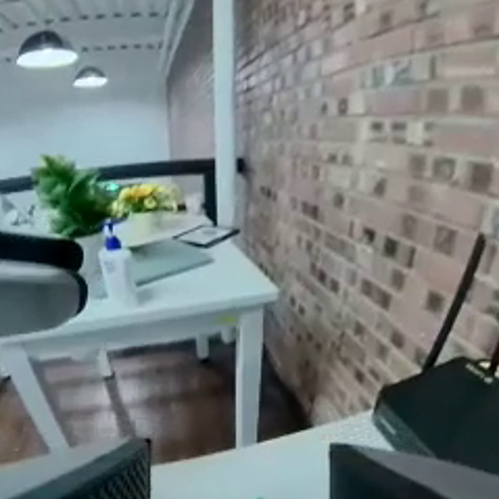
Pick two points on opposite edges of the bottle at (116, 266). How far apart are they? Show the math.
Physical size ~ 14.9 cm
Opposite edges: (111, 225), (122, 304)
Size in pixels = sqrt((122 - 111)**2 + (304 - 225)**2) = 80 px
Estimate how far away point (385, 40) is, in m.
0.508
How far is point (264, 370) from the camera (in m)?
1.508
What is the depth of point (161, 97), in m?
4.669
